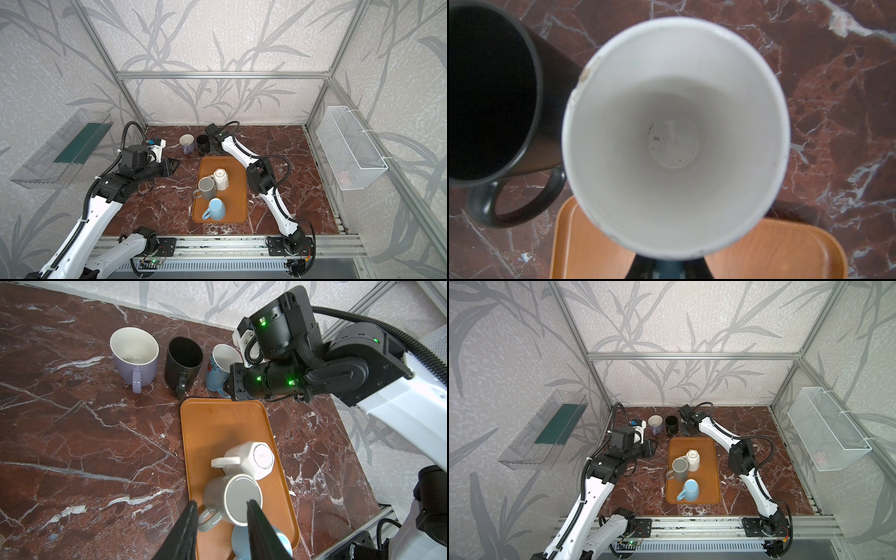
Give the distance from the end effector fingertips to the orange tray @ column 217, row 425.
13.1 inches
